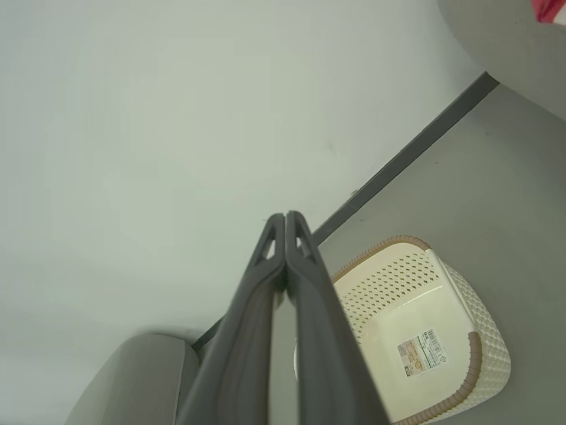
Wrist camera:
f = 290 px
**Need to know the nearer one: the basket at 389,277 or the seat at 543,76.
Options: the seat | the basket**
the seat

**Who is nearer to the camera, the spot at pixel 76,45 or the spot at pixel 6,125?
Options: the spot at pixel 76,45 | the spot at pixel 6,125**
the spot at pixel 76,45

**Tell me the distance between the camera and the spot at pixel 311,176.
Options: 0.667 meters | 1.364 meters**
0.667 meters

